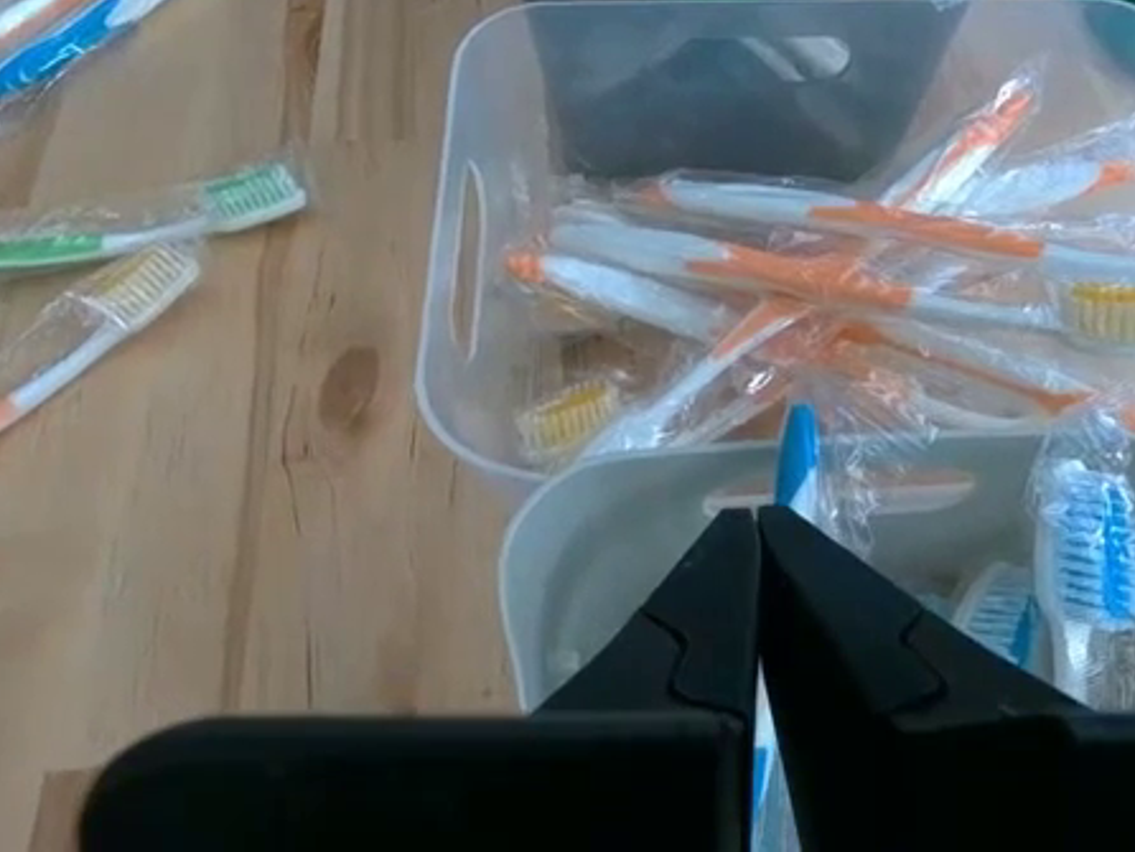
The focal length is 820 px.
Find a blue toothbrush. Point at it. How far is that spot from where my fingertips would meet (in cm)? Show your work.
Where the fingertips would meet: at (767, 532), depth ≈ 10.9 cm
Blue toothbrush: at (1087, 537), depth ≈ 14.5 cm
Ahead = object depth - fingertip depth = 14.5 - 10.9 = 3.6 cm
Right of the fingertips ≈ 6.0 cm
Down from the fingertips ≈ 0.7 cm
Straight-line distance = √(ahead² + right² + down²) = √(3.6² + 6.0² + 0.7²) = 7.0 cm
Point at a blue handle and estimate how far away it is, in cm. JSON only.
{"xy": [87, 34], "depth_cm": 31.9}
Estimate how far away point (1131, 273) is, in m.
0.177
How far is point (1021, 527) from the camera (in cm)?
17.3
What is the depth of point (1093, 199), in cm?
22.9
